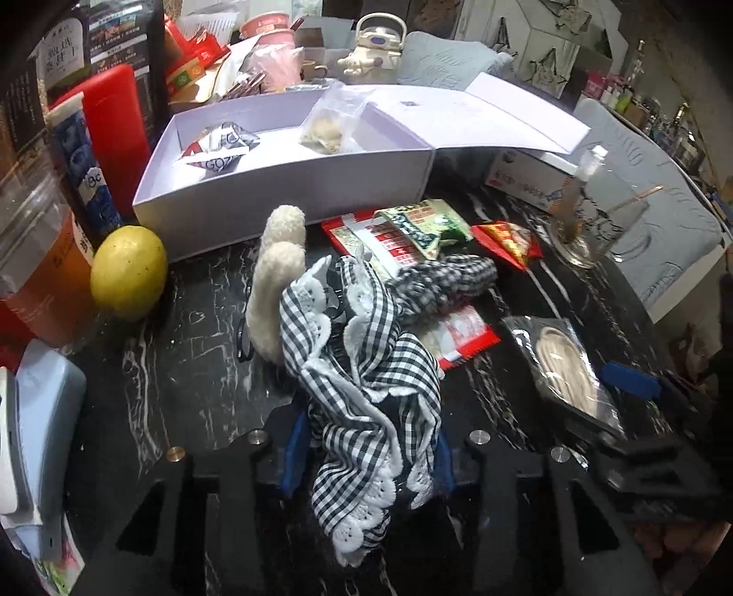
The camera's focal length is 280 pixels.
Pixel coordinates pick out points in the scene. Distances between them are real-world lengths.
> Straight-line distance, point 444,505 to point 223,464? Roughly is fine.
11 centimetres.
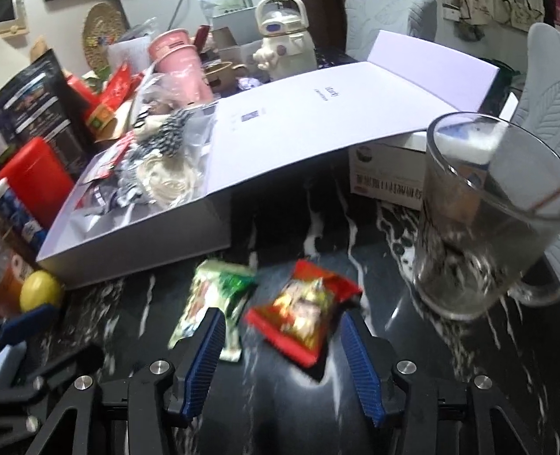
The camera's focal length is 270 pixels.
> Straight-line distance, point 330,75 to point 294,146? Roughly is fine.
17 centimetres.
